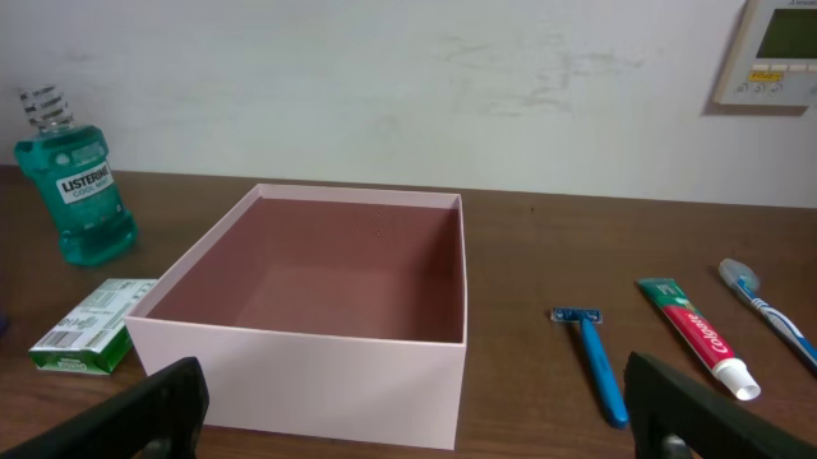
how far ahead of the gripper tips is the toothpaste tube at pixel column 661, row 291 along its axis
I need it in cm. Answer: 26.1 centimeters.
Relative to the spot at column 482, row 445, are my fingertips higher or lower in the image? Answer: Higher.
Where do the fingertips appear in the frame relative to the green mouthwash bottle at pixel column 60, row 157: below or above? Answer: Below.
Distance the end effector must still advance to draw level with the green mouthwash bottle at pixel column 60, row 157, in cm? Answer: 30.5 centimeters.
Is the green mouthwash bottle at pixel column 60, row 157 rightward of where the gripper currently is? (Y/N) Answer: N.
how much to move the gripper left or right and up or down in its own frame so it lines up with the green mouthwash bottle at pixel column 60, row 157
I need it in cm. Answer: Left: 32.6 centimeters and down: 2.8 centimeters.
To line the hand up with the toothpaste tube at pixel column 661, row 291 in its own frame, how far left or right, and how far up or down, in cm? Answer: Right: 24.2 centimeters and down: 14.6 centimeters.
